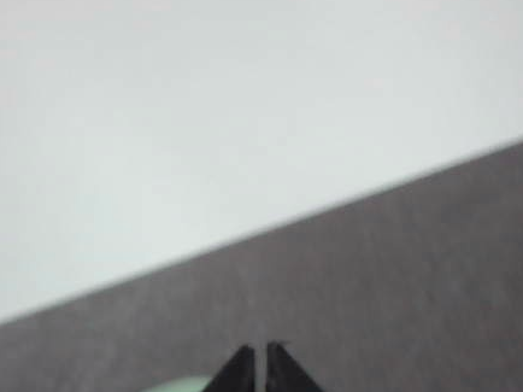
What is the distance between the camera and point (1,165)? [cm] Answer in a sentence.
Point (1,165) has a depth from the camera of 74.5 centimetres.
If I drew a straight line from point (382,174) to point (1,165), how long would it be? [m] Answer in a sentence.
Point (382,174) and point (1,165) are 0.516 metres apart.
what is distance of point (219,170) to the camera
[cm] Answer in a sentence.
Point (219,170) sits 74.2 centimetres from the camera.
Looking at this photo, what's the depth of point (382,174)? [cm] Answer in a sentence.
Seen from the camera, point (382,174) lies at a depth of 74.1 centimetres.
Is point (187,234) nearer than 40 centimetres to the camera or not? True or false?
False
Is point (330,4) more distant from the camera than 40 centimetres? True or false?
True
